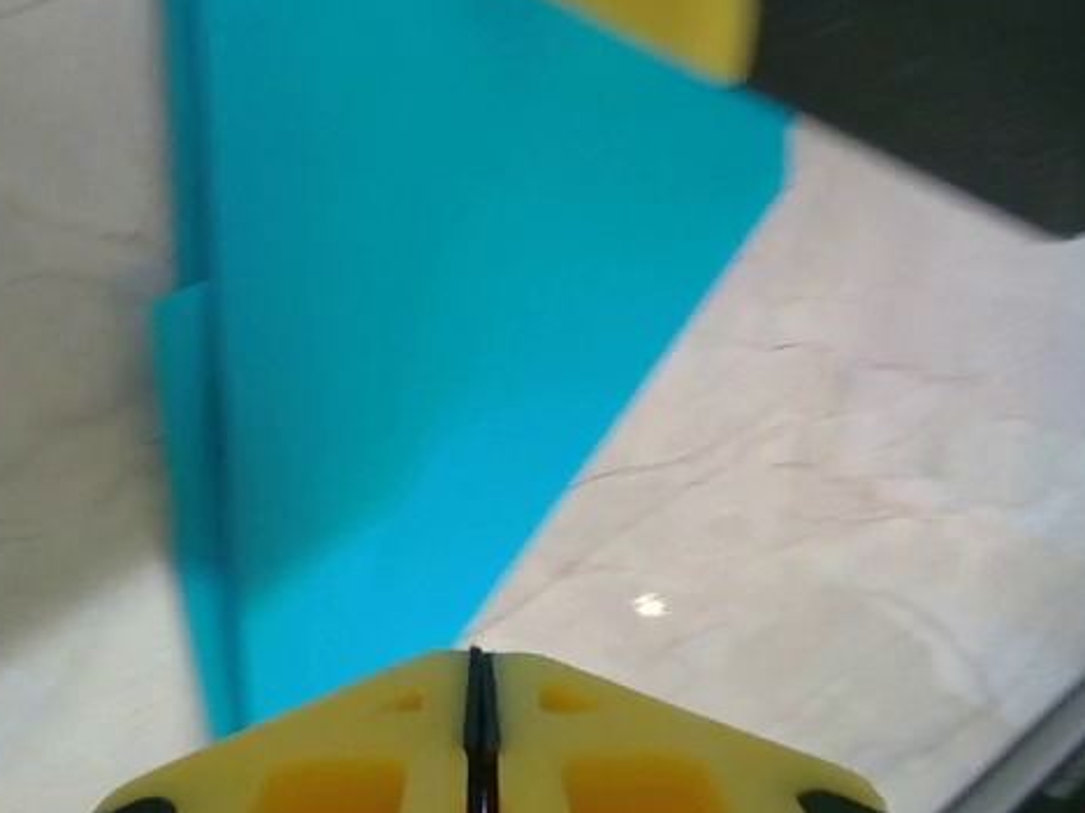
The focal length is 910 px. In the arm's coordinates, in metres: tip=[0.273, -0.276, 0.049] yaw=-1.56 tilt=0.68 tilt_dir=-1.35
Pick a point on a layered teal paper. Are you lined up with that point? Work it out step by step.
Layered teal paper: at (457, 207)
Spot straight below the gripper: (324, 568)
Error right in the picture ≈ 0.021 m
Error up in the picture ≈ 0.045 m
Picture right, in the arm's axes = (cos(yaw), sin(yaw)) = (cos(-1.56), sin(-1.56)) = (0.011, -1.000)
Picture up, in the arm's axes = (-sin(yaw), cos(yaw)) = (1.000, 0.011)
Move = error right × picture right + error up × picture up = 0.021 × (0.011, -1.000) + 0.045 × (1.000, 0.011) = (0.045, -0.021) m
Goal = tip + move = (0.273, -0.276) + (0.045, -0.021) = (0.318, -0.297) m
Length of the move = √(0.045² + (-0.021)²) = 0.050 m
Lined up (within 0.02 m)? 0.050 ≥ 0.02, so no
